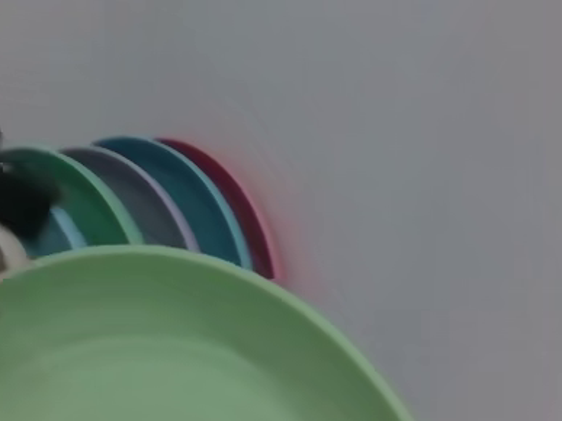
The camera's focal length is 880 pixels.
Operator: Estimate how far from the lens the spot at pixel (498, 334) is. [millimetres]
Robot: ~434 millimetres
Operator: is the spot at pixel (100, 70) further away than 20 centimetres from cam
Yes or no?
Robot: yes
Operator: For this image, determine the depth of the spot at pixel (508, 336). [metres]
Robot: ~0.431 metres
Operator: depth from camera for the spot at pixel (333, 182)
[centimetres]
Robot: ~47.4 centimetres
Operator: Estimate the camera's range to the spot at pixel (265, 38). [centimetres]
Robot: ~48.7 centimetres
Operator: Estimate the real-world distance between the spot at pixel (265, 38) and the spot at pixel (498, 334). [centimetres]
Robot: ~20.0 centimetres
